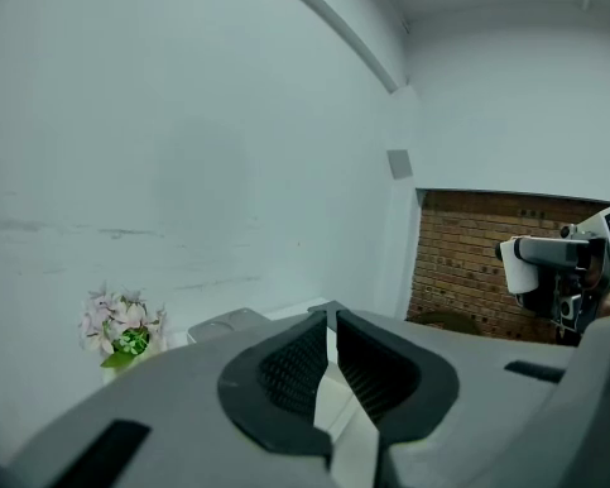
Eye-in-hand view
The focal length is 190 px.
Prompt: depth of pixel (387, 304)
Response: Approx. 133.2 cm

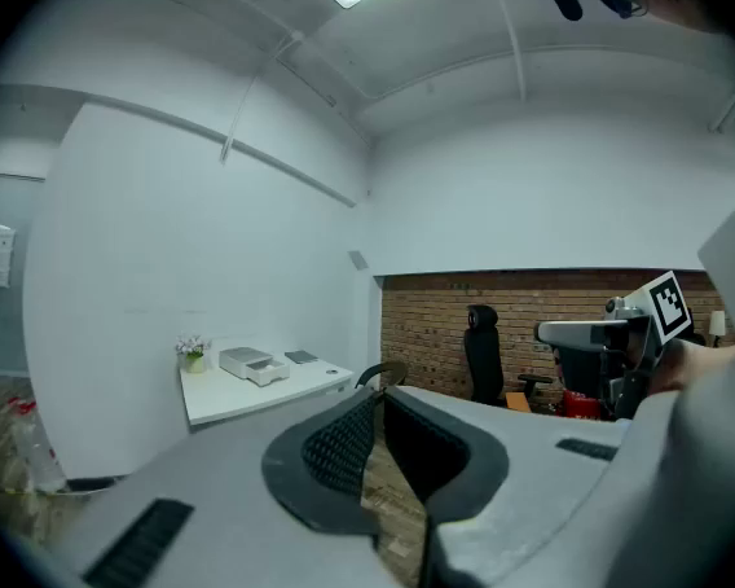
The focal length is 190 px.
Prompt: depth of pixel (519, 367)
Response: Approx. 123.9 cm

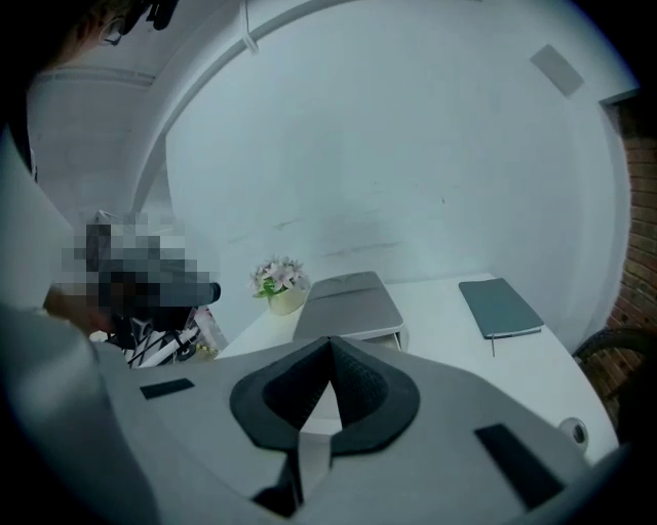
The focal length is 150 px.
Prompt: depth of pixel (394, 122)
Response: Approx. 36.9 cm

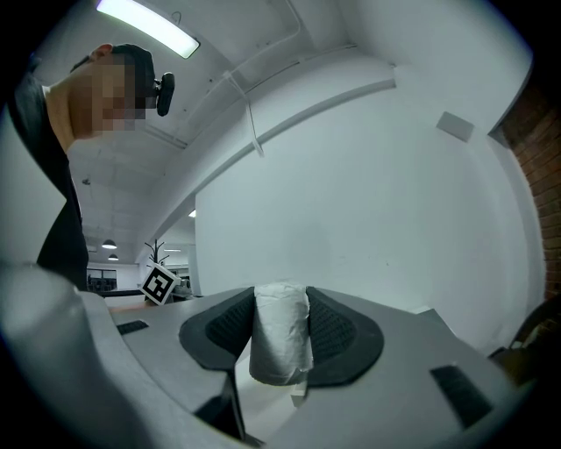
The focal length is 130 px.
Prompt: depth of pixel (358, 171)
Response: Approx. 65.4 cm

